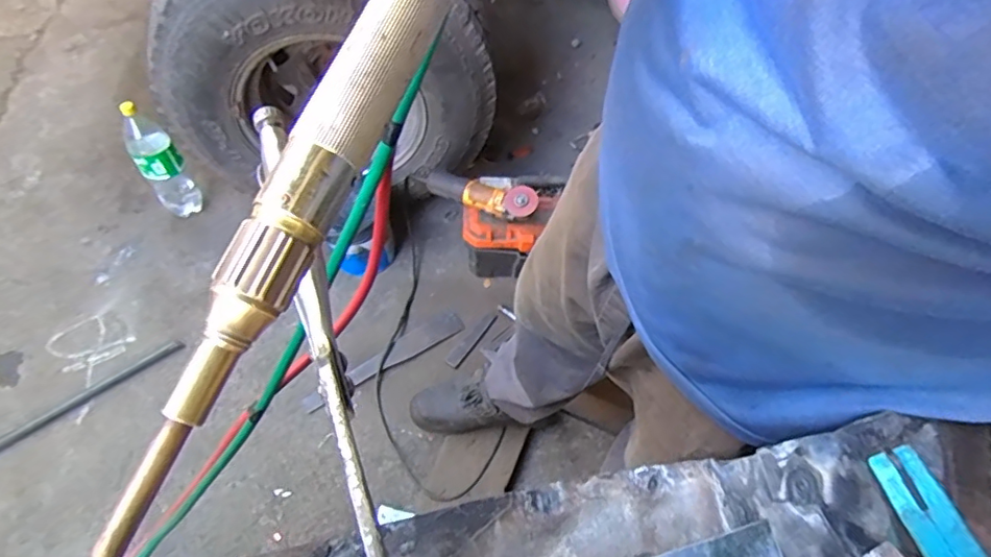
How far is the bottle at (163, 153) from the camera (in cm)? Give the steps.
Endpoints: (122, 102), (192, 214)
Actual span: about 33.0 cm
Span in pixels = sqrt((192 - 122)^2 + (214 - 102)^2) = 132 px
Focal length: about 580 px
Depth = focal length * actual span / span in pixels = 580 * 33.0 / 132 = 145.0 cm
